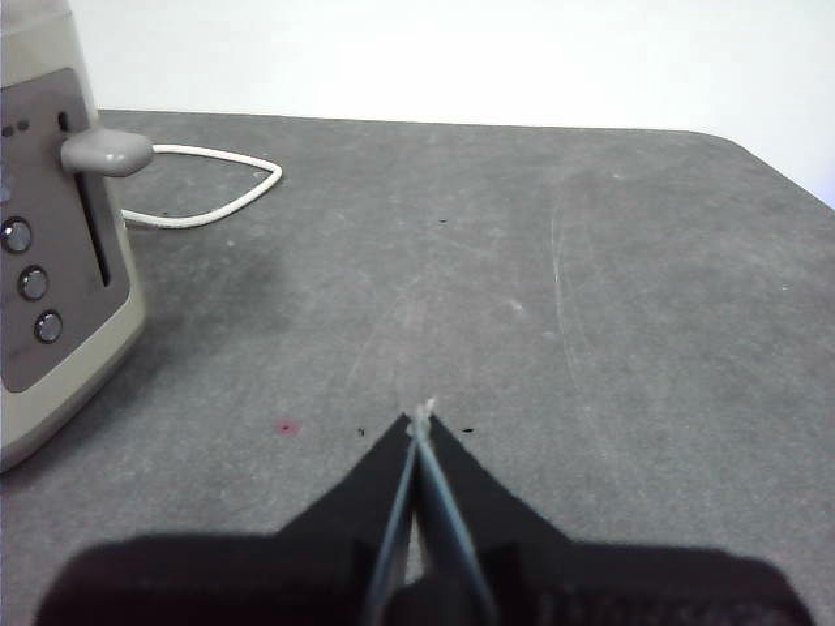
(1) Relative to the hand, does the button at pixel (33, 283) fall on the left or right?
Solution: The button at pixel (33, 283)? left.
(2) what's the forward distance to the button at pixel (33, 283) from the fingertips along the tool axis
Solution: 10.2 centimeters ahead.
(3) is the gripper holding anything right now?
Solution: no, nothing
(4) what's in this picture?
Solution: a mostly bare dark grey tabletop against a white background, with part of a cream and grey appliance at the left and a dark gripper at the bottom.
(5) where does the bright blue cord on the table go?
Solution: the cord is actually white, and it loops out from behind the appliance on the left.
